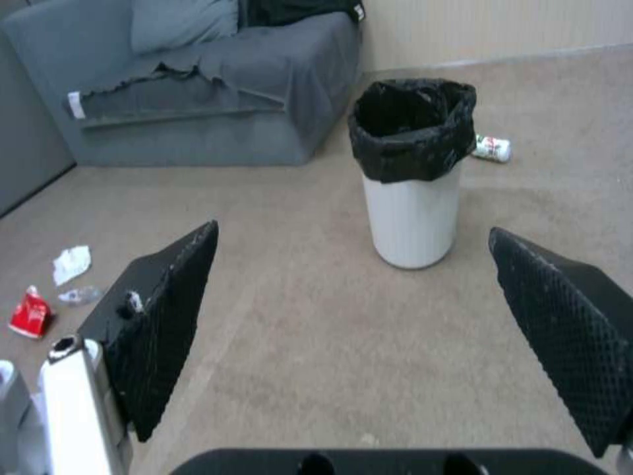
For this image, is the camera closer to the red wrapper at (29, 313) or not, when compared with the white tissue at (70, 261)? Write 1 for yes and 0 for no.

1

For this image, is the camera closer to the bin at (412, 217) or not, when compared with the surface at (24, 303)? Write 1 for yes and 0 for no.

1

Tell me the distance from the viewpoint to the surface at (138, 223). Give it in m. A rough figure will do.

About 1.18 metres.

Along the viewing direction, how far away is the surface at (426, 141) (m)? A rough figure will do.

The surface at (426, 141) sits about 0.57 metres away.

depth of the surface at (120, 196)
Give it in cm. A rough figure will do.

Around 137 centimetres.

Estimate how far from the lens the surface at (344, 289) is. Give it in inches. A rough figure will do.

29 inches, roughly.

